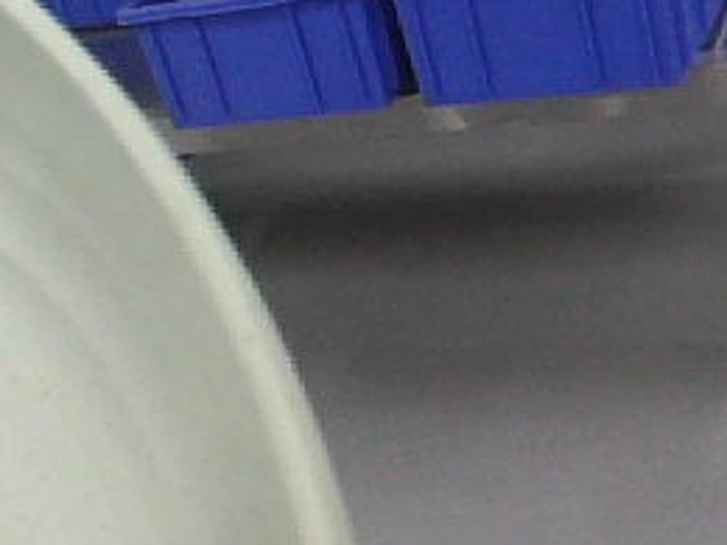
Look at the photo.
Which object lies further away from the lens, the surface at x=356, y=278 or the surface at x=227, y=135? -> The surface at x=356, y=278
Where along the depth axis is the surface at x=675, y=437, counting from the camera? -> 1.66 meters
the depth at the surface at x=261, y=76? -> 1.81 meters
Give the 3D distance separating the surface at x=490, y=68 and the surface at x=356, y=278. -> 0.65 meters
Relative to the camera, is the surface at x=490, y=68 nearer than the surface at x=616, y=135? True or false? -> True
